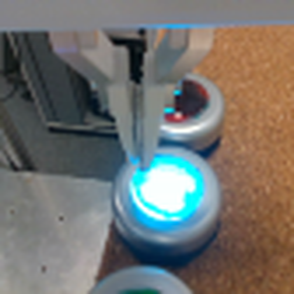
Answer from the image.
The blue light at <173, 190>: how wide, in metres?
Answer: 0.041 m
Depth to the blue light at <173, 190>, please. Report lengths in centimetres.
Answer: 21.3 cm
